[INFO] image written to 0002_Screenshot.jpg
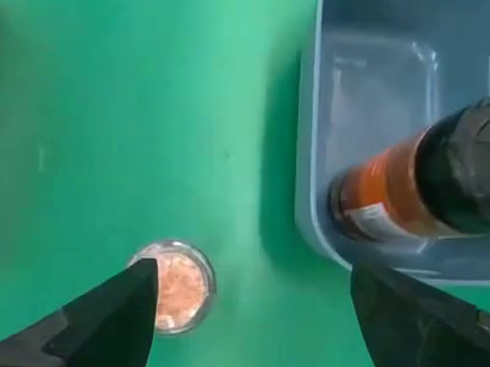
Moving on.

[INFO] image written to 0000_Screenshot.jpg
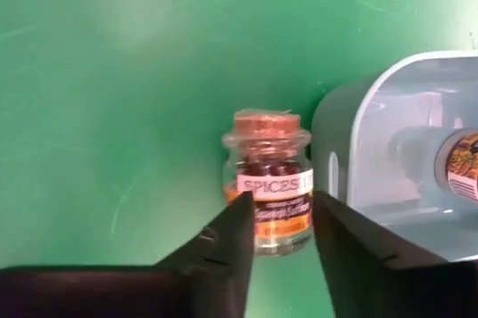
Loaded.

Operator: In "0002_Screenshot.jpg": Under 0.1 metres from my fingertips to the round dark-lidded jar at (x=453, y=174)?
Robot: Yes.
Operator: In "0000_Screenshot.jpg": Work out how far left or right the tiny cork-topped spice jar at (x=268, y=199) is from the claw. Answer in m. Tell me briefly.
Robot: Something like 0.008 metres left.
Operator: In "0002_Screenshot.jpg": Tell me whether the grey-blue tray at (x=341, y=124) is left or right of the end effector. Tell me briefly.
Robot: The grey-blue tray at (x=341, y=124)? right.
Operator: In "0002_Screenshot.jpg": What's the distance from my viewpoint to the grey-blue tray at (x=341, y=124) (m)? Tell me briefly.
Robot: Roughly 0.234 metres from the viewpoint.
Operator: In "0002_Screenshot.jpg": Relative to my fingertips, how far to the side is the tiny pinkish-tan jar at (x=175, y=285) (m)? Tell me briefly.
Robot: Approximately 0.028 metres left.
